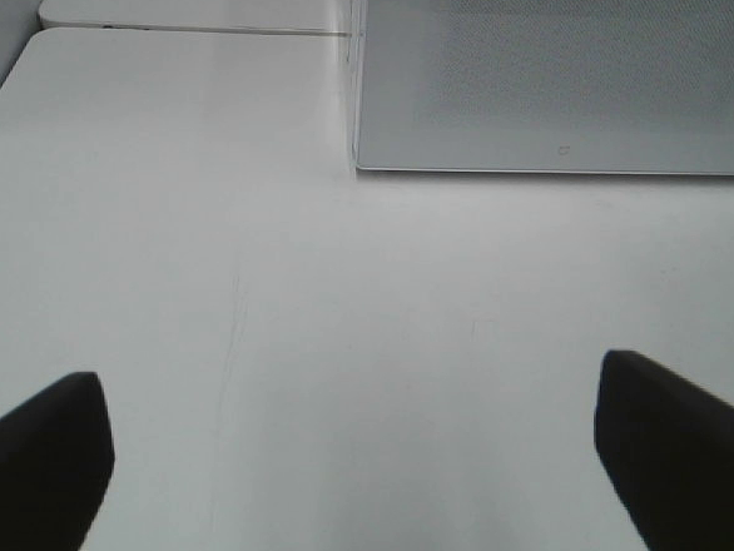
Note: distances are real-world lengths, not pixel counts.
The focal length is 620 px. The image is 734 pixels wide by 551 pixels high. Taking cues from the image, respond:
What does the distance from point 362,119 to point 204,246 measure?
0.518 feet

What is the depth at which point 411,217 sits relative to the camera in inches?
20.01

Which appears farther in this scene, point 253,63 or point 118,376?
point 253,63

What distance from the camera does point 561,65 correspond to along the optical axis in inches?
17.83

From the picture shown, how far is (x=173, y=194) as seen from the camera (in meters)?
0.511

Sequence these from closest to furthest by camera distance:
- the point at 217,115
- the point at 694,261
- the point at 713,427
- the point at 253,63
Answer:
the point at 713,427
the point at 694,261
the point at 217,115
the point at 253,63

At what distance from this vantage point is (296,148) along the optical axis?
0.558m

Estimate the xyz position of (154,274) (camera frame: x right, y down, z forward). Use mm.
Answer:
(-157, -1, 456)

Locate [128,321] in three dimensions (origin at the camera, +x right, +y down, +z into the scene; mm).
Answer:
(-165, 32, 428)

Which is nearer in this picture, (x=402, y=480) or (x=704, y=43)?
(x=402, y=480)

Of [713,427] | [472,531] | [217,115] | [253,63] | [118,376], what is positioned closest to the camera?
[713,427]

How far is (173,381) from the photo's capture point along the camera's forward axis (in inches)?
15.78

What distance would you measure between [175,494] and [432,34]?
13.26 inches

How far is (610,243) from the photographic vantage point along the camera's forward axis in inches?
19.70

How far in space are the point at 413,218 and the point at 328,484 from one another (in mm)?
229

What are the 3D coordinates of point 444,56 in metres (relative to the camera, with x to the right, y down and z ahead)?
(0.055, -0.157, 0.440)

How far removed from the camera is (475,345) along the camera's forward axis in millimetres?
432

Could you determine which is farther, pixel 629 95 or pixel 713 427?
pixel 629 95

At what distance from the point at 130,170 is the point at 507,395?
359 mm

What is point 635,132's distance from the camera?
505mm

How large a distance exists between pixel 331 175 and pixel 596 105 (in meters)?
0.222

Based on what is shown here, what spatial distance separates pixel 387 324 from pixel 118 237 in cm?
22.1

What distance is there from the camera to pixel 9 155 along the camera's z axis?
0.531 metres
